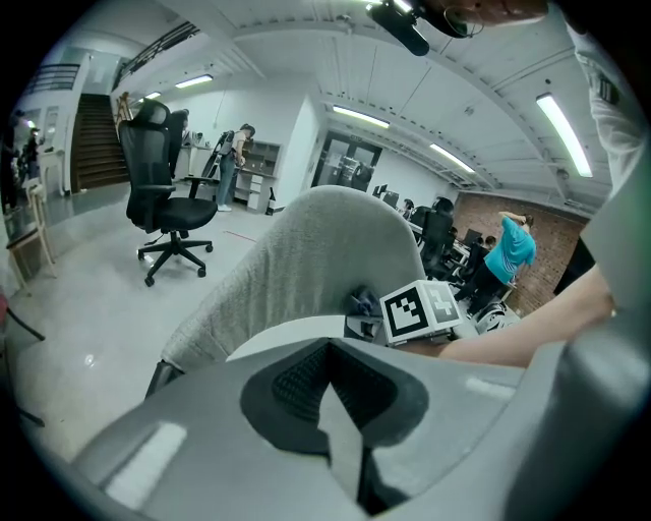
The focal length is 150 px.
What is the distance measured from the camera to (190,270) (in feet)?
2.962

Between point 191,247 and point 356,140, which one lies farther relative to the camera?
point 356,140

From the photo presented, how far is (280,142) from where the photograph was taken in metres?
2.179

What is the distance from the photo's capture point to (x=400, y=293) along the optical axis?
0.198 metres

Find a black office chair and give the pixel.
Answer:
(167, 204)

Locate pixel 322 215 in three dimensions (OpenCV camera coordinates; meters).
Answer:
(-0.005, -0.080, 0.248)

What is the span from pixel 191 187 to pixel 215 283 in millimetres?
776

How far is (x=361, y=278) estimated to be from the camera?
310 millimetres

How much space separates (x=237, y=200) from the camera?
263.4 cm

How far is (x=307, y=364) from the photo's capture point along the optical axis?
2.97 inches

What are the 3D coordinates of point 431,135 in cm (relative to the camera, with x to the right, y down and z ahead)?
(217.6, -262.5, 224.0)

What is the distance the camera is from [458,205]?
3536mm

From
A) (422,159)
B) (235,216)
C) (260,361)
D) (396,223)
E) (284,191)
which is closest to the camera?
(260,361)

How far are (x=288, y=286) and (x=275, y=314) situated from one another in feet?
0.190

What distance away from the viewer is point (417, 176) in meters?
3.627

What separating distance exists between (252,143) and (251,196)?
40.43 inches

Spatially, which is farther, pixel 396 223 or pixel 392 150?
pixel 392 150

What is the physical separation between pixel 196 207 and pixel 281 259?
1.062m
